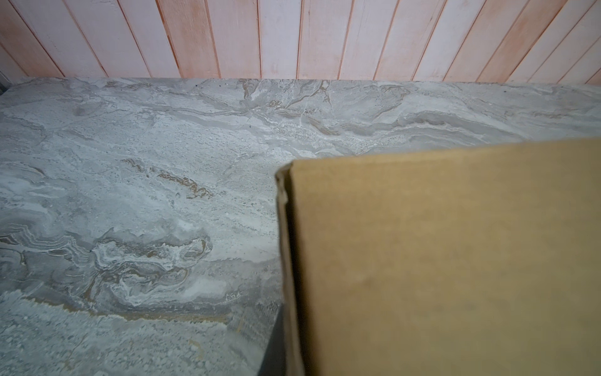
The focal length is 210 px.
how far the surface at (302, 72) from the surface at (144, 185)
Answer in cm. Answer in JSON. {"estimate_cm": 30.4}
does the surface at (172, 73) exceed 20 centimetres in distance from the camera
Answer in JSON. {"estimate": true}
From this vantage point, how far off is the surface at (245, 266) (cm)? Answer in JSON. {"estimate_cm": 19.2}
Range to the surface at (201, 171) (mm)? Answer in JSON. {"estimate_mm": 250}
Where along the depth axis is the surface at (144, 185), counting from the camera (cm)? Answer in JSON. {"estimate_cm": 23.4}
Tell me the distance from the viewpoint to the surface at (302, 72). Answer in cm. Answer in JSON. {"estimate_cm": 38.1}
